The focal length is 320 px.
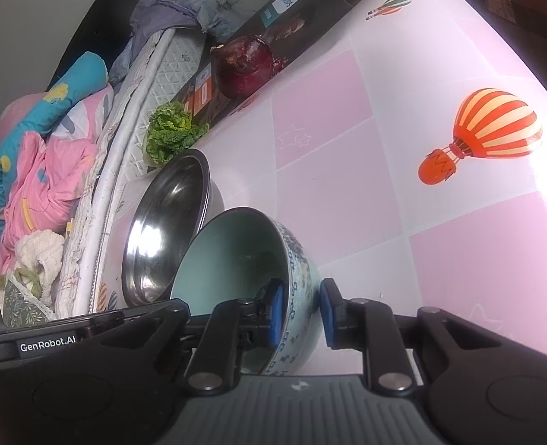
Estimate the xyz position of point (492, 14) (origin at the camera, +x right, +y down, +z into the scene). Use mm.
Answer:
(580, -559, 583)

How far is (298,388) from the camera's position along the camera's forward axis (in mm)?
56

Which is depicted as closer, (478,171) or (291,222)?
(478,171)

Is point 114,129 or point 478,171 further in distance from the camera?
point 114,129

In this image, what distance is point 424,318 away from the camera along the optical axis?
81 mm

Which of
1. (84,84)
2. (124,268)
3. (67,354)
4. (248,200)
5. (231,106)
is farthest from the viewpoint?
(84,84)

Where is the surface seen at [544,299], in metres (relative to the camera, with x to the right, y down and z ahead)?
(0.125, 0.038, 0.108)

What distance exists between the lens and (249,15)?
4.852 feet

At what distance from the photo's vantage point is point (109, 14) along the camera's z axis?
1.334 meters

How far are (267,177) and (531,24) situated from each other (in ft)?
2.532

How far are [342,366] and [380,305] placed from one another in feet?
0.320

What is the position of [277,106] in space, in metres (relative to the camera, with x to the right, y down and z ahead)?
(0.003, -0.118, 0.314)

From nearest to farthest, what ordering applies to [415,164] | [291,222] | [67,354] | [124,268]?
[67,354] < [415,164] < [291,222] < [124,268]

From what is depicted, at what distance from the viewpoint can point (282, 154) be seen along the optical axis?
285mm

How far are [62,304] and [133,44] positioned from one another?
1.143 meters

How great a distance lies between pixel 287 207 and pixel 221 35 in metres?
1.528

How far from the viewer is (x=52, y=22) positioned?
4.273ft

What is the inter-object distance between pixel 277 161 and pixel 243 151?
0.061 meters

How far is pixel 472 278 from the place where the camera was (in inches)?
5.42

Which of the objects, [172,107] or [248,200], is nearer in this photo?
[248,200]

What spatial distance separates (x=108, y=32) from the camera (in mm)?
1417

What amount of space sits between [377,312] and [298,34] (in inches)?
19.53

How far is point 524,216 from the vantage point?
0.423 ft
